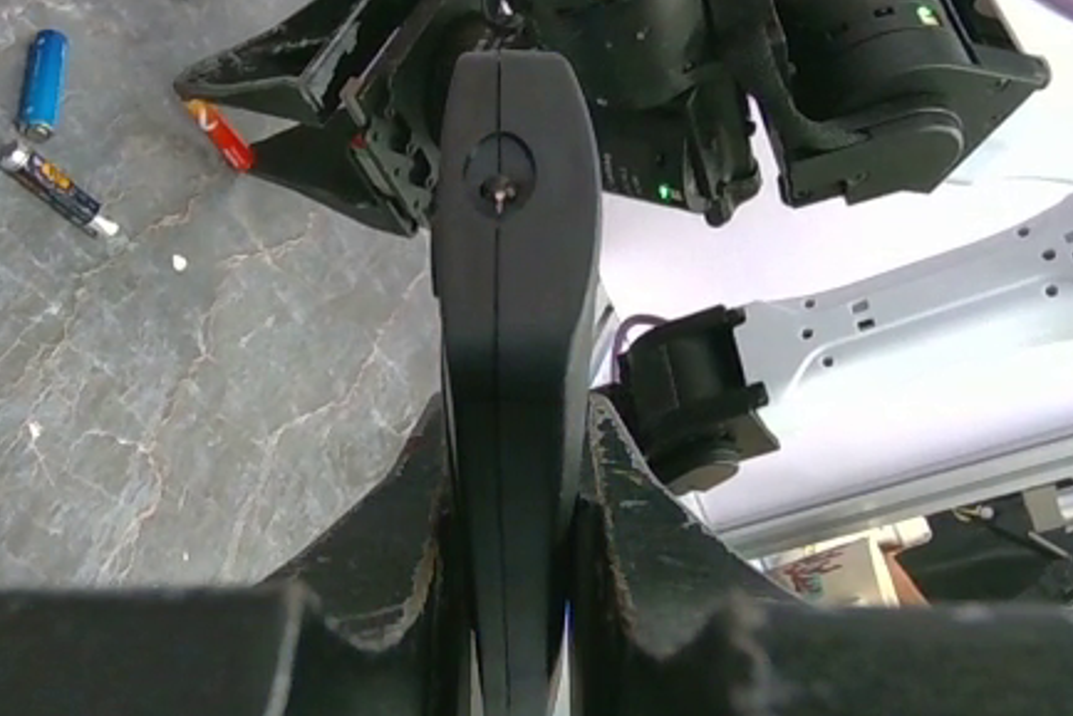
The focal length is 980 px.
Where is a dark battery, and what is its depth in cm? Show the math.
Location: (33, 169)
Edge pixels: (6, 149), (114, 232)
Size in the image = √((114 − 6)² + (232 − 149)²) = 136 px
Actual size ≈ 4.2 cm
Distance from the camera = focal length × actual size / size in the image = 980 × 4.2 / 136 = 30.3 cm
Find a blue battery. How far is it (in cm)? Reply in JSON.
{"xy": [48, 53], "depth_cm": 32.6}
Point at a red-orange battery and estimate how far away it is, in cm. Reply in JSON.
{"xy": [204, 112], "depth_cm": 39.7}
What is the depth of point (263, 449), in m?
0.371
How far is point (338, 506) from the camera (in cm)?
40.3
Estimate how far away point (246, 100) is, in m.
0.357
